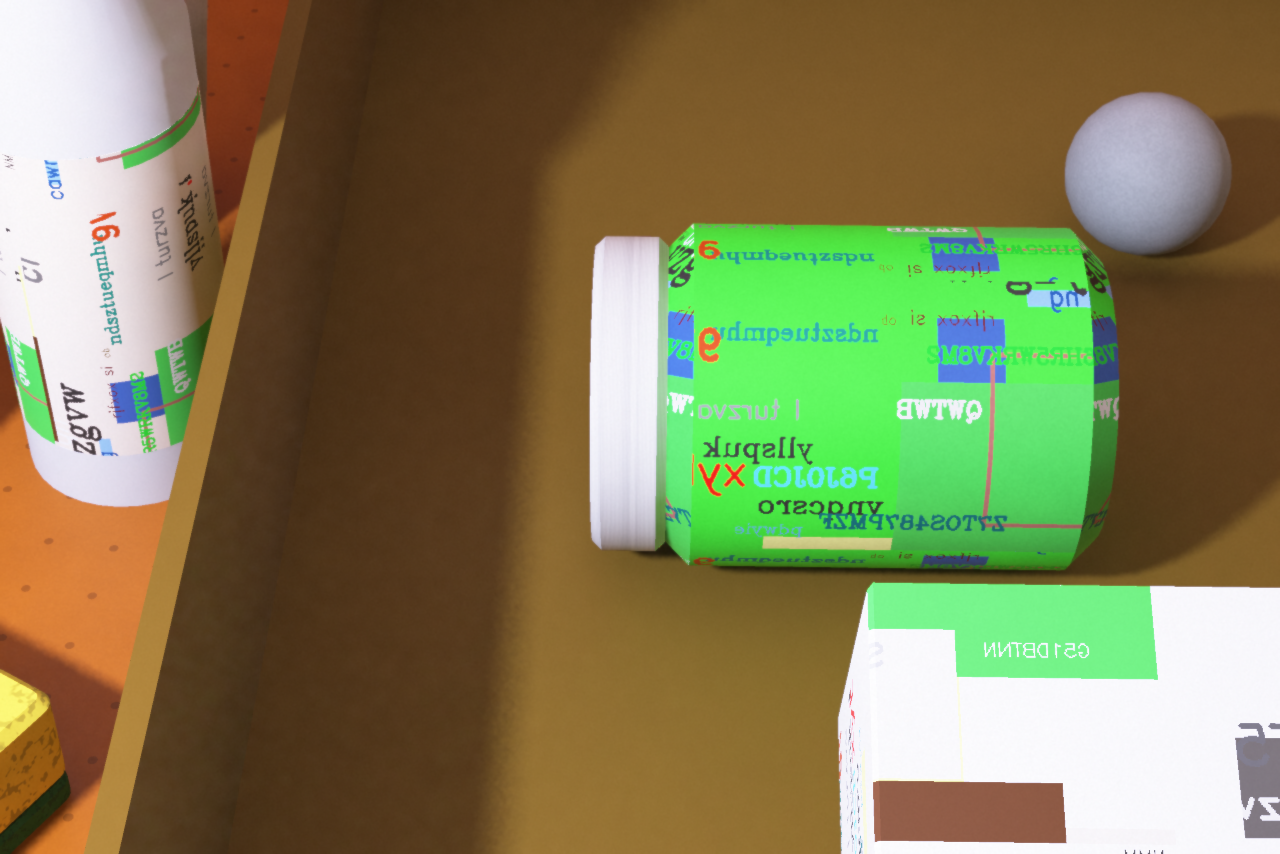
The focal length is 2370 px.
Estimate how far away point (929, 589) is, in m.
0.336
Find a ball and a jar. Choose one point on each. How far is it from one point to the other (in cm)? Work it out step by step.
Ball: pixel (1148, 173), depth ≈ 56.0 cm
Jar: pixel (853, 396), depth ≈ 45.6 cm
Difference in the image plane ≈ 9.6 cm
Depth difference = 56.0 − 45.6 = 10.4 cm
Straight-line distance = √(difference in the image plane² + depth difference²) = √(9.6² + 10.4²) = 14.2 cm
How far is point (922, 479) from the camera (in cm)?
46.0
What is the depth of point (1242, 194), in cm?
60.7
